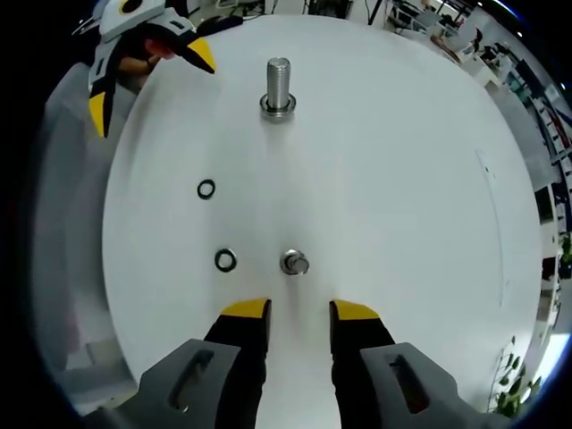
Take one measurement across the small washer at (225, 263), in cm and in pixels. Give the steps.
Physical span: about 1.9 cm
Edge pixels: (225, 248), (225, 272)
Span in the image = 272 - 248 = 24 px
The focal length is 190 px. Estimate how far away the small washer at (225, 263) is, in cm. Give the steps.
Distance = focal length * physical span / span in the image = 190 * 1.9 / 24 = 15.0 cm
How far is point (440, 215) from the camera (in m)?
0.17
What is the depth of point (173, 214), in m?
0.15
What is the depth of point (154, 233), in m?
0.14
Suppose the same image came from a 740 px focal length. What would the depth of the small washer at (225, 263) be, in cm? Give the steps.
Distance = focal length * physical span / span in the image = 740 * 1.9 / 24 = 58.6 cm
